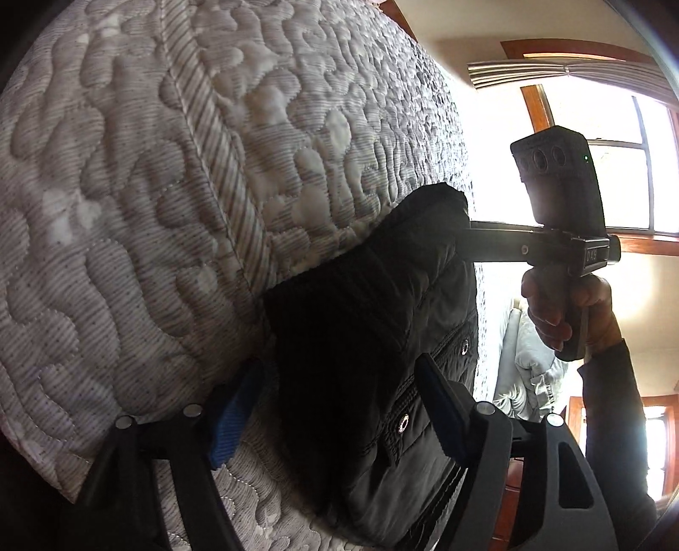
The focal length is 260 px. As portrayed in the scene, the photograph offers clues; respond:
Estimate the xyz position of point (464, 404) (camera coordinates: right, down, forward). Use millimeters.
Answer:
(43, 40, 76)

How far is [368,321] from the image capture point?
104 mm

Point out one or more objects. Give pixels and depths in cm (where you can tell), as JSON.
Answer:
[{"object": "pants", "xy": [373, 360], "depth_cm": 10.3}, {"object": "bed", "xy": [169, 212], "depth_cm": 8.5}, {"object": "window", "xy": [628, 169]}]

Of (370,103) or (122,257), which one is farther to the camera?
(370,103)

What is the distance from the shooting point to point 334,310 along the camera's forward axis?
0.11 metres

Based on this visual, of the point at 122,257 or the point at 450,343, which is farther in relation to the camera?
the point at 450,343

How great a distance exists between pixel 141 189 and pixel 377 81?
8.44 inches

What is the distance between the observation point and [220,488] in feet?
0.31

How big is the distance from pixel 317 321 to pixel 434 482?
11.76 inches

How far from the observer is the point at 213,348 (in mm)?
103

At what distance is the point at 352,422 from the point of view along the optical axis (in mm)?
104

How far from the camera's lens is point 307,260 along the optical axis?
14.0 cm

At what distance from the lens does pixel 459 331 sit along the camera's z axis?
0.19 meters

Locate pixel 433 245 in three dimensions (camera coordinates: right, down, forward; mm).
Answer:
(56, -26, 147)

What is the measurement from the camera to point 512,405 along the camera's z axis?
3.290 ft

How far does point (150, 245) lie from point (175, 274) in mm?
16

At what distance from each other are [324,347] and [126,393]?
8.8 centimetres

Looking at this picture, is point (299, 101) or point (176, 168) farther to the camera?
point (299, 101)
